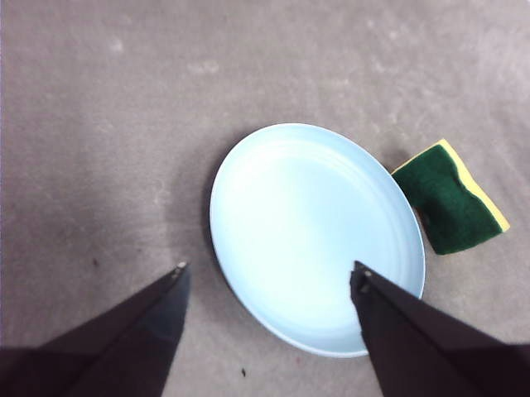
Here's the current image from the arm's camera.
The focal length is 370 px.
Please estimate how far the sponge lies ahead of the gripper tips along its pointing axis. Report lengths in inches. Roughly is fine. 8 inches.
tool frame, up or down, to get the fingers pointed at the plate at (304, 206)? Down.
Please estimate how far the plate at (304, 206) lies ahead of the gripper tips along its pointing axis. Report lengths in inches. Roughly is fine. 8 inches.
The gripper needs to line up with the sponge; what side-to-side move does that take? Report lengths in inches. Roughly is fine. Right by 7 inches.
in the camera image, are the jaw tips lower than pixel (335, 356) No.
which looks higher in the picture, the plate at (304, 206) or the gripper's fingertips The plate at (304, 206).
